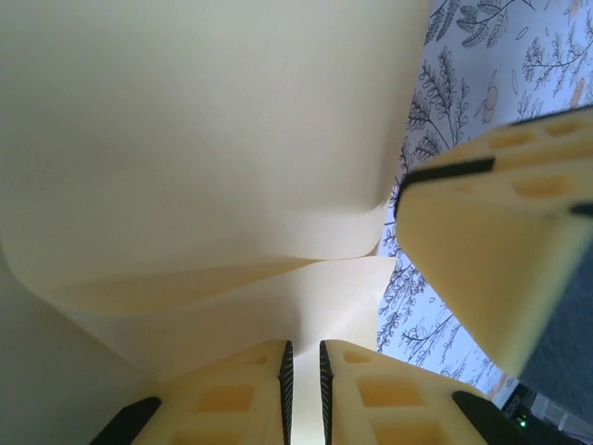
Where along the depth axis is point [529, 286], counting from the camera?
Approximately 0.061 m
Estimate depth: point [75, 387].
Approximately 0.061 m
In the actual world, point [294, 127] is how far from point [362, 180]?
Approximately 0.029 m
